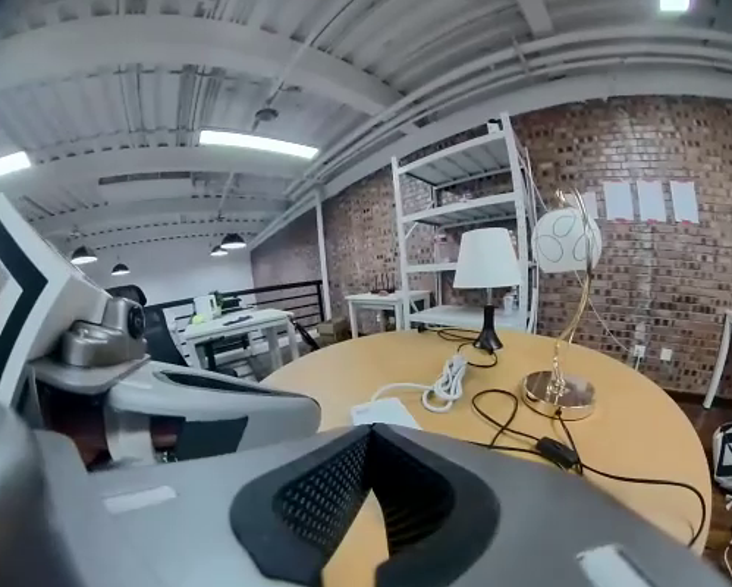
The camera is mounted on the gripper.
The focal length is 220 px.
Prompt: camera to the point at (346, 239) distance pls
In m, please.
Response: 3.31 m.

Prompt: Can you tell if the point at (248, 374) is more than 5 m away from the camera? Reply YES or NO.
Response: NO.

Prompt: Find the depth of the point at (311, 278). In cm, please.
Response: 411 cm.

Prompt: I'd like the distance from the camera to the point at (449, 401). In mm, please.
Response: 363 mm.

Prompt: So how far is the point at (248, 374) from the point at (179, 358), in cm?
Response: 134 cm.

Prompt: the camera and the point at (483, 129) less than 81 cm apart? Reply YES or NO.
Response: NO.

